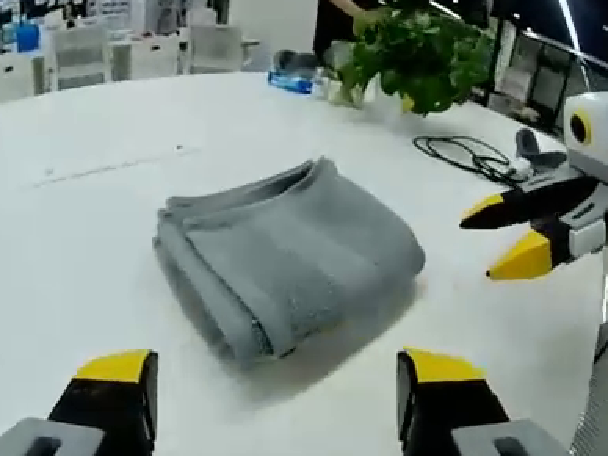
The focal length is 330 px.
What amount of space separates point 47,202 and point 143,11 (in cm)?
351.8

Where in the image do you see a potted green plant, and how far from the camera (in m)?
(420, 58), 0.627 m

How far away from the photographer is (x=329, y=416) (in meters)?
0.186

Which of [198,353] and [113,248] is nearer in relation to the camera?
[198,353]

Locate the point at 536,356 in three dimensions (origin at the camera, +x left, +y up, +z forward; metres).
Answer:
(-0.217, -0.124, 0.236)

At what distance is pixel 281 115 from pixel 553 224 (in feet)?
1.979

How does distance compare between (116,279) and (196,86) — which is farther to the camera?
(196,86)

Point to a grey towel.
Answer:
(287, 254)

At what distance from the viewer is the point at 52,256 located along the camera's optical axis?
244 millimetres

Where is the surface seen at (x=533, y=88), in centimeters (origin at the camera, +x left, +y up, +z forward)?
(-442.9, 254.4, 480.0)

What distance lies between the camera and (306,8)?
261.3 cm

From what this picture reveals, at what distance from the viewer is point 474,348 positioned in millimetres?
243

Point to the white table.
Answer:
(5, 246)

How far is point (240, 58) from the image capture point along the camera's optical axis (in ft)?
8.600

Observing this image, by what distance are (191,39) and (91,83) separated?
0.912m

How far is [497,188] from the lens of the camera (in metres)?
0.554

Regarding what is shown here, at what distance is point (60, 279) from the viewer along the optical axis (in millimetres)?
226

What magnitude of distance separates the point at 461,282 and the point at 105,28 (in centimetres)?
284.0

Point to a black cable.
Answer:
(467,155)

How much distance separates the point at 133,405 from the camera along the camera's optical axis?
0.071 meters

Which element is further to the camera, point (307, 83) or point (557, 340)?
point (307, 83)
